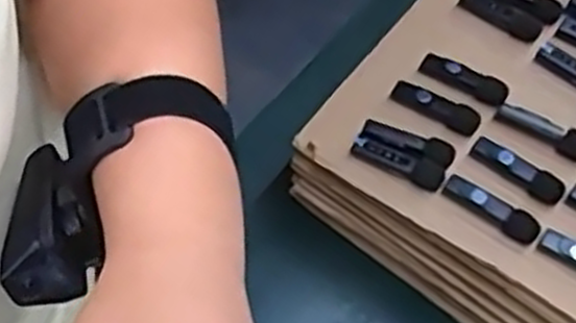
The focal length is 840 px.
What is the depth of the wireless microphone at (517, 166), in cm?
58.0
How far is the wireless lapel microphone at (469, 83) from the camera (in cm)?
62.9
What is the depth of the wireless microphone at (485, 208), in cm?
56.5
